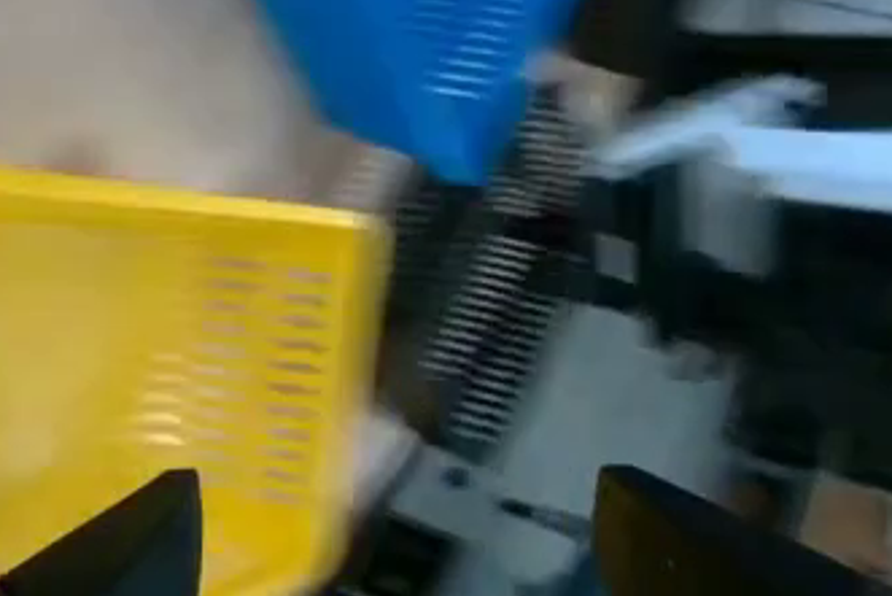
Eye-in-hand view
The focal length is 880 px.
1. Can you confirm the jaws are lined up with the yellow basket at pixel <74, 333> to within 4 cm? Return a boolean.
False
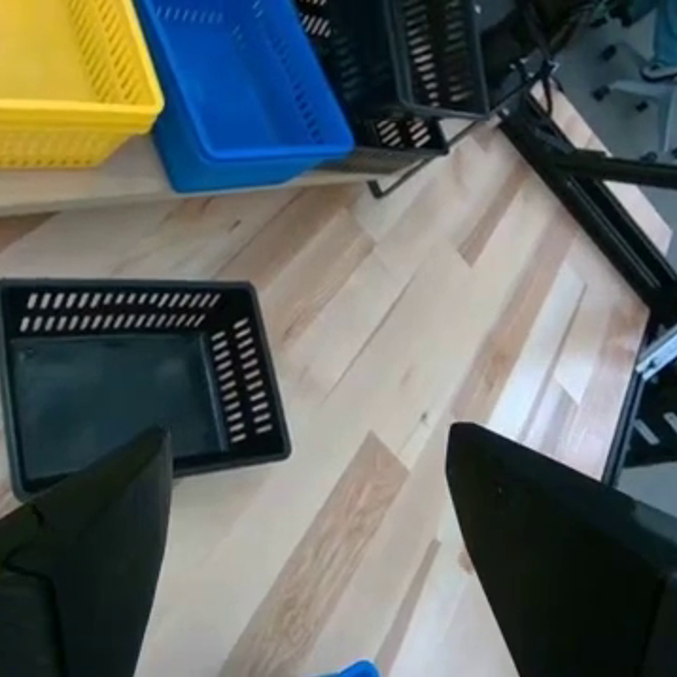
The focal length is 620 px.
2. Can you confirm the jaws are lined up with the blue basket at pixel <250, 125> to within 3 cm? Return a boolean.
False
